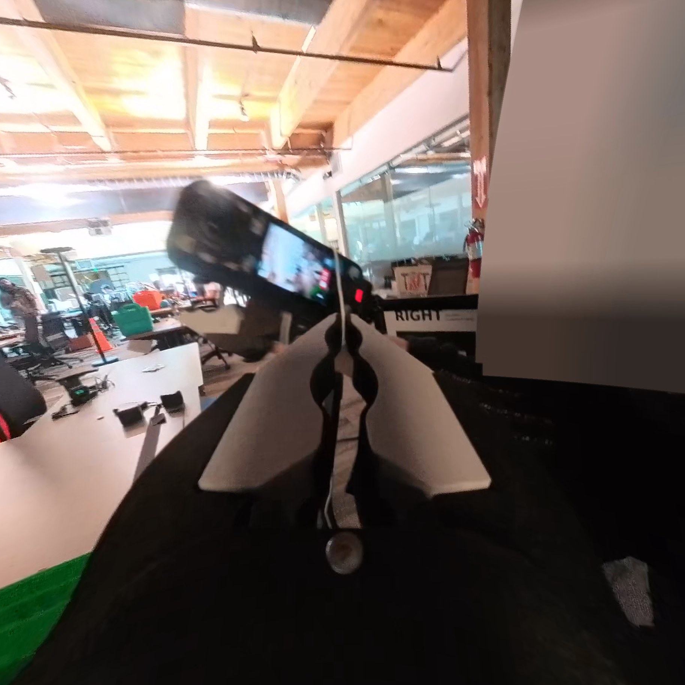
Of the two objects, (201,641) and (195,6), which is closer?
(201,641)

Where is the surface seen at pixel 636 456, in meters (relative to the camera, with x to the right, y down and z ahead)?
(0.225, 0.087, 0.225)

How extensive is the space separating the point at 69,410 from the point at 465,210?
423.3 cm

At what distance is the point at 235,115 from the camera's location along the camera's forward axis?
480.1 centimetres

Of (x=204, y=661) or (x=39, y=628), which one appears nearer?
(x=204, y=661)

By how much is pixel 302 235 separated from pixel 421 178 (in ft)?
16.149

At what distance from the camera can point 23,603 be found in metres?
0.374

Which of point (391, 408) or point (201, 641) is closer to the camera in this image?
point (201, 641)

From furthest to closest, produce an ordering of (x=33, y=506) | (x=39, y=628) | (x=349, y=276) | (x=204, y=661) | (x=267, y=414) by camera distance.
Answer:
(x=33, y=506), (x=39, y=628), (x=349, y=276), (x=267, y=414), (x=204, y=661)

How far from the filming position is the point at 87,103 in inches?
139.92

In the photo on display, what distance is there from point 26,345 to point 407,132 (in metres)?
6.228

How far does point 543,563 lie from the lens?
0.167 feet

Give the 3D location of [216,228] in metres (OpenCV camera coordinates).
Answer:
(-0.059, -0.054, 0.144)

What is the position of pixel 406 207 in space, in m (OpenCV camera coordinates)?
(1.031, -2.157, 4.813)

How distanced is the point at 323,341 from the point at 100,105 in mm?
5912

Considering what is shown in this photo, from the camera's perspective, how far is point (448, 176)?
12.962ft

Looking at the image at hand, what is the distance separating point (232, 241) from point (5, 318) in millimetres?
6908

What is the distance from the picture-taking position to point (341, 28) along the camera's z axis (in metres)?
2.850

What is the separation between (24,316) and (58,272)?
913 mm

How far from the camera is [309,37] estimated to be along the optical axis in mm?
3302

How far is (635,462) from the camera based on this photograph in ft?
0.739

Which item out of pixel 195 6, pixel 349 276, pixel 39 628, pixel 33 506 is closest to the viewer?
pixel 349 276

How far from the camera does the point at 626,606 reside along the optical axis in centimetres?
26.9
